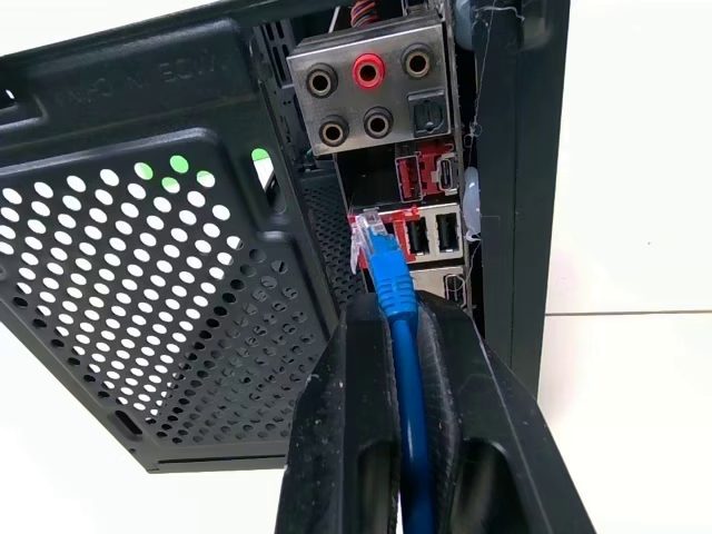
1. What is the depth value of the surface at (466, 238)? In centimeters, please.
Its depth is about 12.7 centimetres.
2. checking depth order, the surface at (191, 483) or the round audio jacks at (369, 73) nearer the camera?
The round audio jacks at (369, 73) is nearer the lens.
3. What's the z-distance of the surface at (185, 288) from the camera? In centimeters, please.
Maybe 14.2 centimetres.
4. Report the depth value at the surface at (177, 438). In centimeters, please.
The camera is 19.8 centimetres from the surface at (177, 438).
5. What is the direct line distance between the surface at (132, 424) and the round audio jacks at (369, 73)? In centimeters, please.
~18.2 centimetres
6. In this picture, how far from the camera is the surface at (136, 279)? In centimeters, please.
Close to 14.0 centimetres.
